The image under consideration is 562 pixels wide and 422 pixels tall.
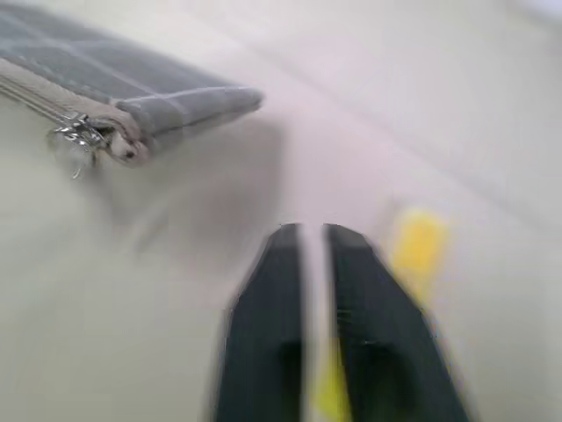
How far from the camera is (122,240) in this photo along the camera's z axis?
14.6 cm

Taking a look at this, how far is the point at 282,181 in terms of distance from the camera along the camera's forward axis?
18.4 cm

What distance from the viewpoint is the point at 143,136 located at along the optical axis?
0.334 ft

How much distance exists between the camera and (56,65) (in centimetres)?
11.0

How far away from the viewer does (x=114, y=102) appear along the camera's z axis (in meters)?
0.098

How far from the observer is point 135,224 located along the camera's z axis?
0.493ft

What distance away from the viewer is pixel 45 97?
105 millimetres

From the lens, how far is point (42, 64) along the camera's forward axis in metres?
0.109

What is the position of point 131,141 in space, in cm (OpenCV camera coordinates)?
(-4.4, -2.1, 10.4)

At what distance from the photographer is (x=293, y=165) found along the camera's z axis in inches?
7.59
